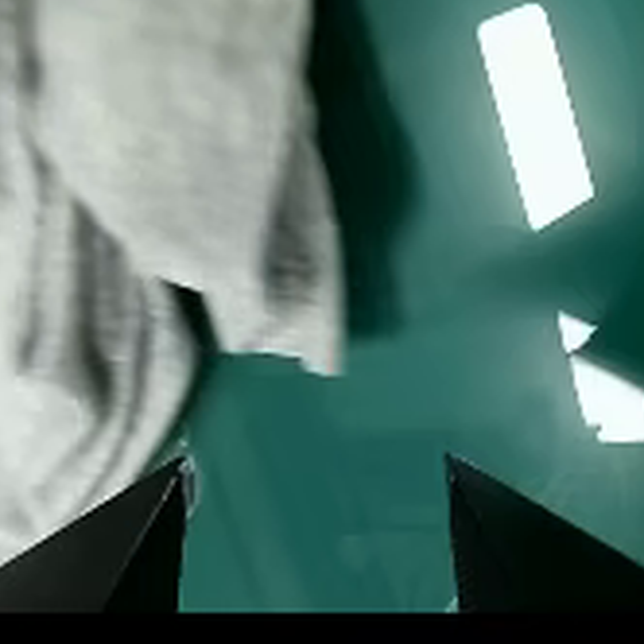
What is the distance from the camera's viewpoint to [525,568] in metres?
0.120

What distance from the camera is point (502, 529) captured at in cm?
13.1

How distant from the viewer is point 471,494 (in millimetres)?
145

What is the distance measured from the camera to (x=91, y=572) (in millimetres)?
116

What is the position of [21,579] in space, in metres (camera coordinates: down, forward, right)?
(0.034, 0.113, -0.039)

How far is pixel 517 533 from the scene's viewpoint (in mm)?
128

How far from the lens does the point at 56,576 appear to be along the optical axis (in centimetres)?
11.4

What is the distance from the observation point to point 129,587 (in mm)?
127

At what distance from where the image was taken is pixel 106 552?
122 millimetres

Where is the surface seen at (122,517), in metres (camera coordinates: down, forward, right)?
(0.030, 0.134, -0.031)

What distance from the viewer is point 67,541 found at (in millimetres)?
125
